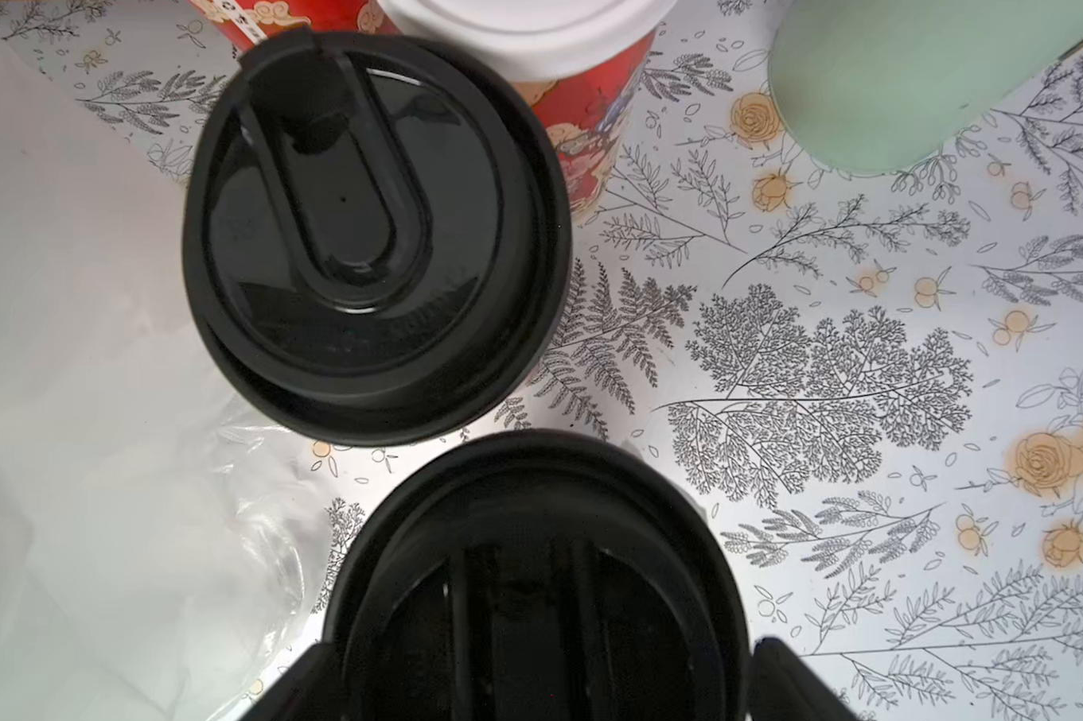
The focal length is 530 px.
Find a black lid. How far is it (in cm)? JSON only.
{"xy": [375, 238], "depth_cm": 10.7}
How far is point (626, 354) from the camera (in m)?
0.286
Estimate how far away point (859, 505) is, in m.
0.274
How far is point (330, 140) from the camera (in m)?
0.110
